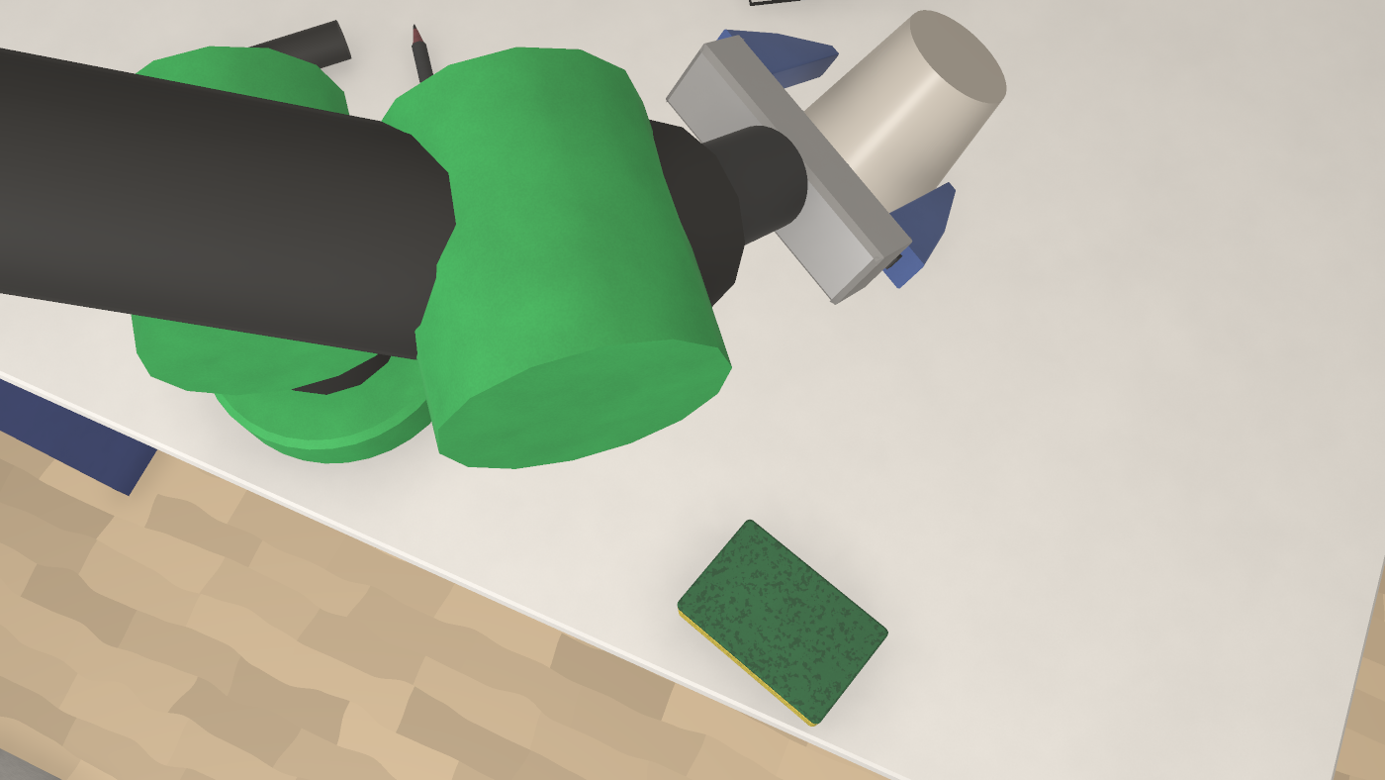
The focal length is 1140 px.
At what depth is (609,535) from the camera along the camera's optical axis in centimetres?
62.1

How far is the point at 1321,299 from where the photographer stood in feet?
2.171

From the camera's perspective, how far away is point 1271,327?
65.6 cm

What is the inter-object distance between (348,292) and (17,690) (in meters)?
1.384

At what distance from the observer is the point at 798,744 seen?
143.1 cm

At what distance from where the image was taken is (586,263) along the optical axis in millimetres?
371

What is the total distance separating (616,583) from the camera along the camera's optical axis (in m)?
0.612

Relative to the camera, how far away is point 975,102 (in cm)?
57.1

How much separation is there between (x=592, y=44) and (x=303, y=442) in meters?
0.312

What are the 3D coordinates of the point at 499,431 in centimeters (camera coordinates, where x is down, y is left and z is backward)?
(1.5, 6.8, -40.3)

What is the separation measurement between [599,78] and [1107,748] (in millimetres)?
419

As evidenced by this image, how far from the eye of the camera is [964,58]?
588 mm

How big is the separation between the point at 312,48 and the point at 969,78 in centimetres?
39.9

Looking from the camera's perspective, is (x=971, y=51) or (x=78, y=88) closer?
(x=78, y=88)

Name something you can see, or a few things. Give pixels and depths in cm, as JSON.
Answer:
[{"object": "cup", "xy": [911, 107], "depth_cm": 57.6}]

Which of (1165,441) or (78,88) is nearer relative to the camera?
(78,88)

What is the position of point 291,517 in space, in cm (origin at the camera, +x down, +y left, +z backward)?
(17.2, 54.2, -153.9)

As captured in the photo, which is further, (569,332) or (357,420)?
(357,420)
